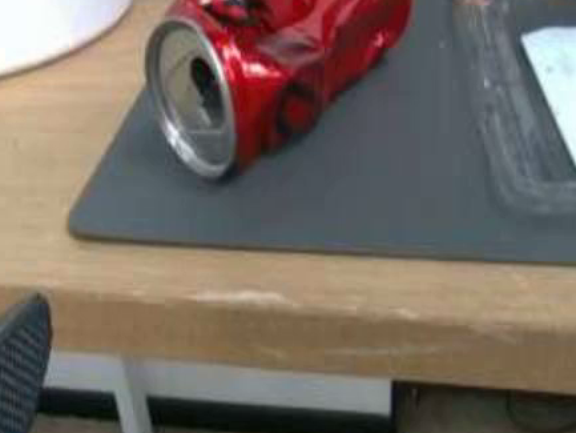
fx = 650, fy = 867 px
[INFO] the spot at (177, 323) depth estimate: 9.7 inches.
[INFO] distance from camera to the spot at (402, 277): 9.4 inches.
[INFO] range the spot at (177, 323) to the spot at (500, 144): 5.7 inches.
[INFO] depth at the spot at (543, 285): 9.1 inches.
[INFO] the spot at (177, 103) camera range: 11.1 inches.
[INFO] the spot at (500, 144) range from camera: 10.9 inches.
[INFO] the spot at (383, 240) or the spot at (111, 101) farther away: The spot at (111, 101).
